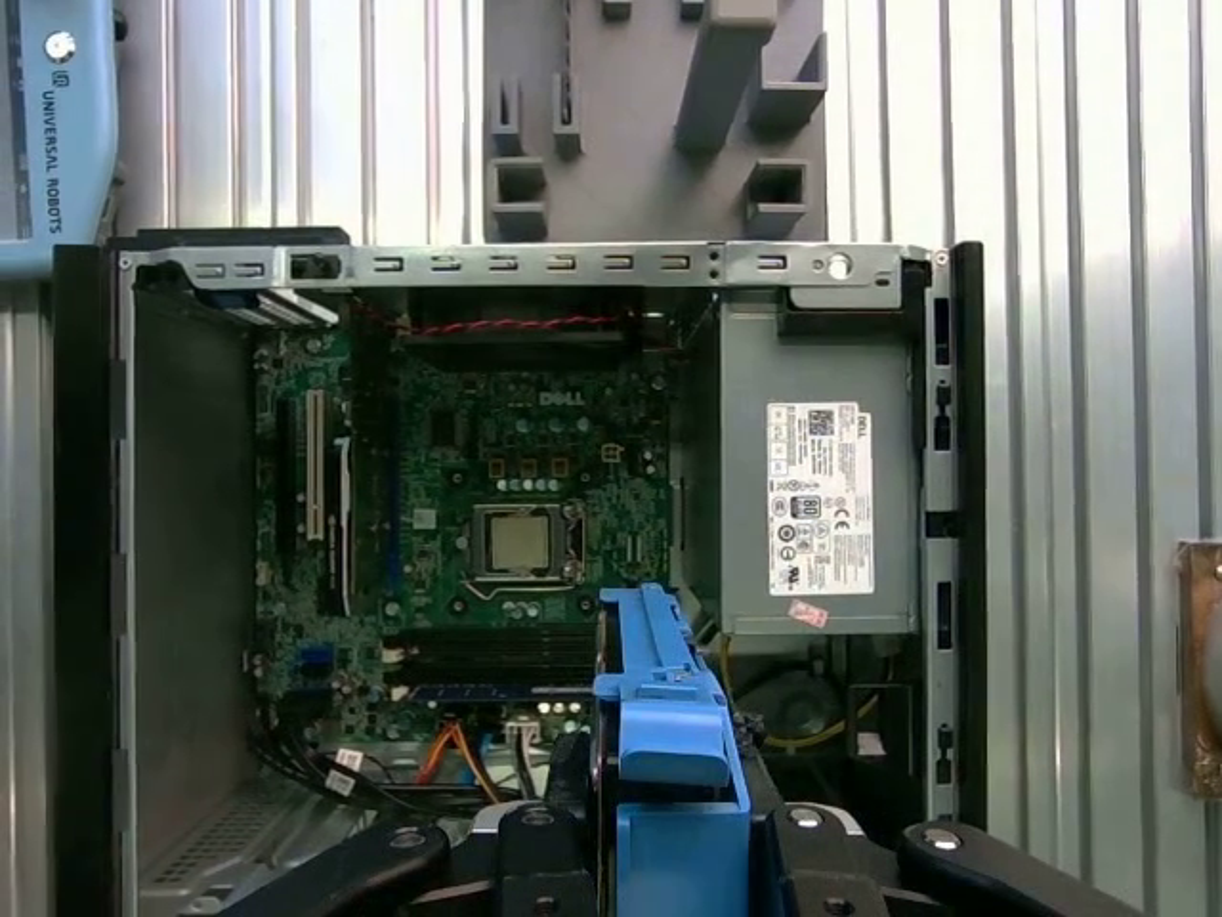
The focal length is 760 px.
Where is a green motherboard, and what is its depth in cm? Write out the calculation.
Pixel: (451, 514)
Edge pixels: (257, 535), (670, 532)
Size in pixels = sqrt((670 - 257)^2 + (535 - 532)^2) = 413 px
Actual size: about 24.2 cm
Distance = focal length * actual size / size in pixels = 760 * 24.2 / 413 = 44.5 cm
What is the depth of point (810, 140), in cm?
45.9
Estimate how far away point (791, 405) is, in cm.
30.5
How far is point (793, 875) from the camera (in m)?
0.10
